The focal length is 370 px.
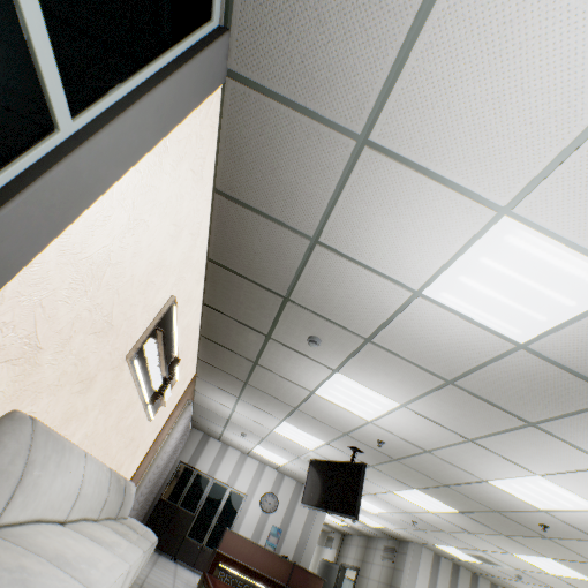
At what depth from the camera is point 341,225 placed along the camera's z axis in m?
3.01

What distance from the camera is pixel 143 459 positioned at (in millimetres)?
6177

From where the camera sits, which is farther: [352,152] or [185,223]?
[185,223]

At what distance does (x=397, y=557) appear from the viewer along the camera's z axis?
11.8 metres

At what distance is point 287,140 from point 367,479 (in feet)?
25.6

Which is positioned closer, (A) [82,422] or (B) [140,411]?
(A) [82,422]

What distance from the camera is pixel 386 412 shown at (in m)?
5.23

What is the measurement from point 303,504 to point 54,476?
5.55m

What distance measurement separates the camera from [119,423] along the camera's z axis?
386 centimetres

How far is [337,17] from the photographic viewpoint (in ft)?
6.59

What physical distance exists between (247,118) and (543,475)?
5.53m

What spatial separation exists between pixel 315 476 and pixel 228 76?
6559 mm

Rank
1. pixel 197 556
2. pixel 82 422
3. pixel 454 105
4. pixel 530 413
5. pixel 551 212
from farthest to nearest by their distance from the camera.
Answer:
1. pixel 197 556
2. pixel 530 413
3. pixel 82 422
4. pixel 551 212
5. pixel 454 105

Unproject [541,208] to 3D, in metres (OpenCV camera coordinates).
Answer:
(1.48, -0.51, 2.33)

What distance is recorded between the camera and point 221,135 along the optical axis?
281 centimetres

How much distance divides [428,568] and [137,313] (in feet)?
42.3

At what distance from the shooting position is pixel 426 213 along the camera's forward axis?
2647mm

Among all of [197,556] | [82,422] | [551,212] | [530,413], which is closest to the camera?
[551,212]

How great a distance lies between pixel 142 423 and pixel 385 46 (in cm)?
493

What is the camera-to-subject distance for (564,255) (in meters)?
2.49

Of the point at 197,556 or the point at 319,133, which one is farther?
the point at 197,556

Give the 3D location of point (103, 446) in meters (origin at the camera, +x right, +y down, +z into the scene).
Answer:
(-2.01, 1.61, 3.69)

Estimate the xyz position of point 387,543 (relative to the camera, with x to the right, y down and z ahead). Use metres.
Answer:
(3.31, 8.88, 12.69)
